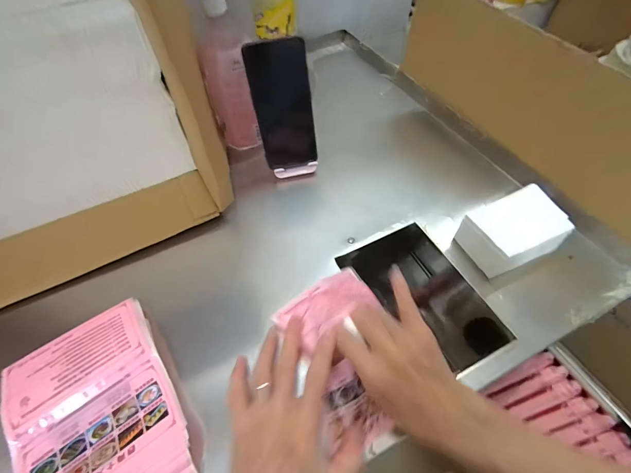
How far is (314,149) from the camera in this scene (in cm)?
44.2

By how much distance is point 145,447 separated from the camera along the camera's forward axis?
0.239 metres

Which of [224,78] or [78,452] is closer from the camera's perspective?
[78,452]

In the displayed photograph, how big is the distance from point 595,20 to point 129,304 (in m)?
1.274

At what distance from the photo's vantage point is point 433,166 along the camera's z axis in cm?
48.9

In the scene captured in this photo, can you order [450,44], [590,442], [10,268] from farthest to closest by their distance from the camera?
1. [450,44]
2. [10,268]
3. [590,442]

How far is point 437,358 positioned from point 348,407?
0.096 meters

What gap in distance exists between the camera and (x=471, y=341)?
1.418 feet

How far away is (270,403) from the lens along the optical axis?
25.5 cm

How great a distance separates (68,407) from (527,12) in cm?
135.8

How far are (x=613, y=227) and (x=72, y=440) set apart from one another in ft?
1.888

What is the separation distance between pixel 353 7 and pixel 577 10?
2.250 feet

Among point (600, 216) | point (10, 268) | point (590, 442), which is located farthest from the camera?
point (10, 268)

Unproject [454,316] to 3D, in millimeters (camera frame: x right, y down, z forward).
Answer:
(213, 124, 456)

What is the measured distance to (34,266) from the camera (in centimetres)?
42.1

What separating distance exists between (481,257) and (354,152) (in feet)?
0.884

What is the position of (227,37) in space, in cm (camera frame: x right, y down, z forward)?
(-11.4, -25.8, 38.4)

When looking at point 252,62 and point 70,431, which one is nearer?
point 70,431

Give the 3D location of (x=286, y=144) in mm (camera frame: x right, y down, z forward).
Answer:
(-41, -132, 426)

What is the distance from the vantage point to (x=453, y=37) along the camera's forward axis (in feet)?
1.529

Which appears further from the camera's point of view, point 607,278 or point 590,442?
point 607,278

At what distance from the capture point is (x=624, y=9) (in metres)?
0.757

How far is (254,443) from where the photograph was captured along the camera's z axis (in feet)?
0.764
